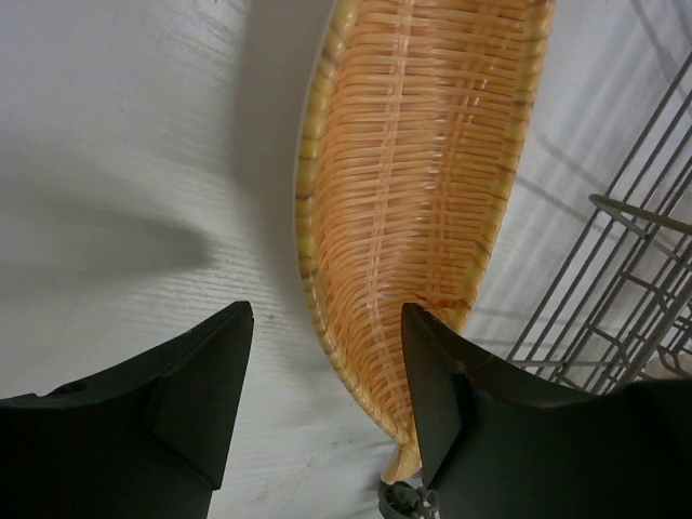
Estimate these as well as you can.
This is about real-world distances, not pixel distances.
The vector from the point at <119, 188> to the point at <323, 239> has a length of 0.07 meters.
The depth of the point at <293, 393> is 0.22 meters.
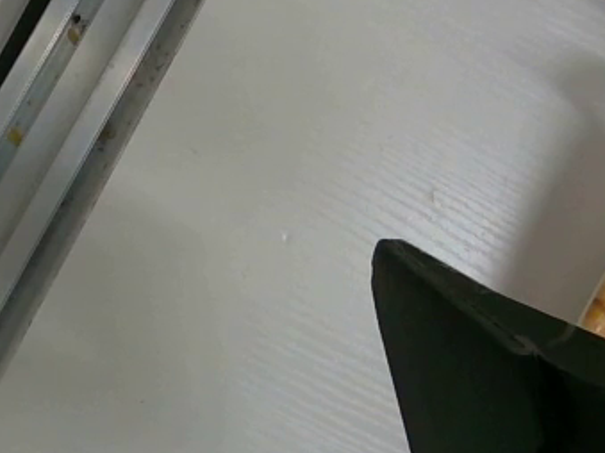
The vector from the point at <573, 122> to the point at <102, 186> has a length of 0.17 meters.
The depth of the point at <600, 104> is 0.26 meters.
